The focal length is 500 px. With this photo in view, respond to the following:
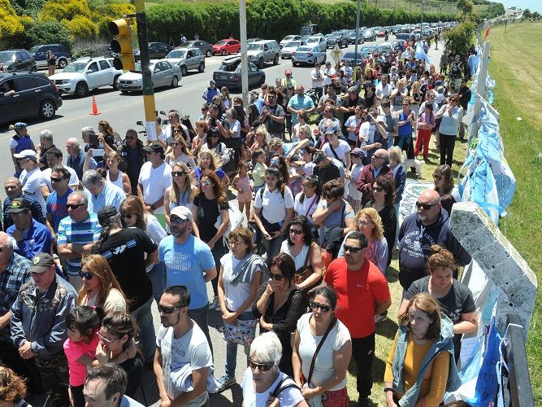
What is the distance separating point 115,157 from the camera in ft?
24.3

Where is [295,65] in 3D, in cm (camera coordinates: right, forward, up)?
(183, 3773, 1034)

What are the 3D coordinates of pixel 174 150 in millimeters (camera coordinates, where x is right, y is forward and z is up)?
(-1663, 8623, 915)

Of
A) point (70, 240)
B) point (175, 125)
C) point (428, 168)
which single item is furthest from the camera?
point (428, 168)

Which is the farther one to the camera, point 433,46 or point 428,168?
point 433,46

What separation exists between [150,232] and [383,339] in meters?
3.07

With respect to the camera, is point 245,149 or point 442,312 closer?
point 442,312

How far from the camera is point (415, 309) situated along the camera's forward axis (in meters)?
3.67

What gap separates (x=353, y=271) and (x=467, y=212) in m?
1.98

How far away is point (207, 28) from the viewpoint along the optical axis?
50589 mm

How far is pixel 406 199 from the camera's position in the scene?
952 cm

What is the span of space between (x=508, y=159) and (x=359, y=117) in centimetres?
514

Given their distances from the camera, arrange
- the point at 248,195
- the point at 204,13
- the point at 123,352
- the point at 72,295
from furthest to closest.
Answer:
the point at 204,13, the point at 248,195, the point at 72,295, the point at 123,352

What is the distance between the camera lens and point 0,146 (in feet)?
49.3

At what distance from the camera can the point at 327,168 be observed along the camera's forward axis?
772 centimetres

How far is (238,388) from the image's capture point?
208 inches

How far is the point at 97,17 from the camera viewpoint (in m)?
42.9

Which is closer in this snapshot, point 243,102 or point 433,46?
point 243,102

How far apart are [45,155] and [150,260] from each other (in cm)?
417

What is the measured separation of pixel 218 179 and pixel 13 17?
36.8m

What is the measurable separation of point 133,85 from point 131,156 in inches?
711

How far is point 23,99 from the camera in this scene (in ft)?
57.9

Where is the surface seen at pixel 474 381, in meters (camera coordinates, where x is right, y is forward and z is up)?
(1.60, 3.97, -1.40)
